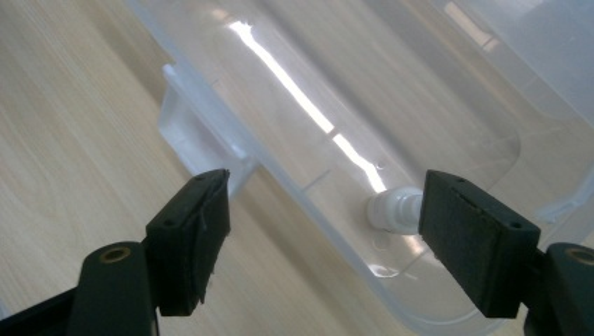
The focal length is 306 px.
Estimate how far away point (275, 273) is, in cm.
23.2
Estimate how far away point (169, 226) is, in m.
0.068
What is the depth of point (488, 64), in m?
0.261
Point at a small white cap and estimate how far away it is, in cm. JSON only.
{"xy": [391, 209], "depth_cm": 18.8}
